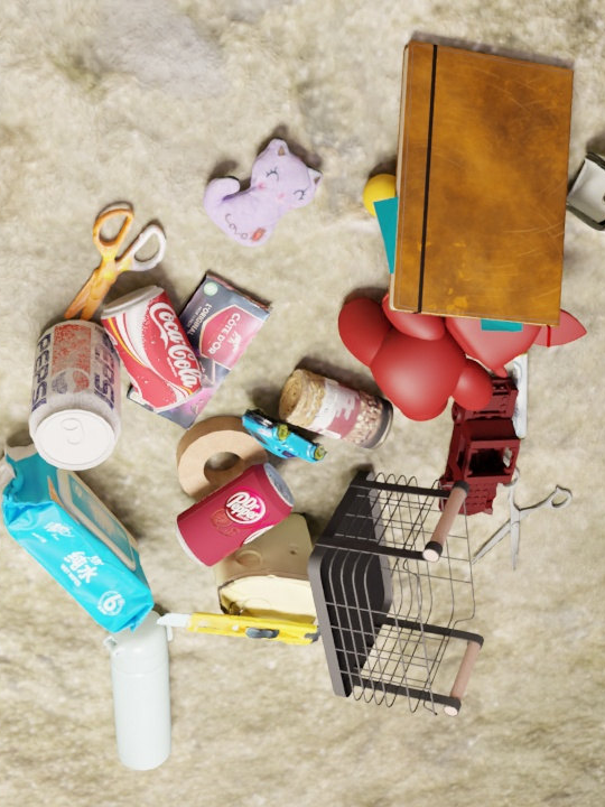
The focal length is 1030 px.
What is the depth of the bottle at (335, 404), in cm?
104.6
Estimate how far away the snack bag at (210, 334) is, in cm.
100.0
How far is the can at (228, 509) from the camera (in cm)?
104.6
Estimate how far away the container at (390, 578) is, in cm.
109.6
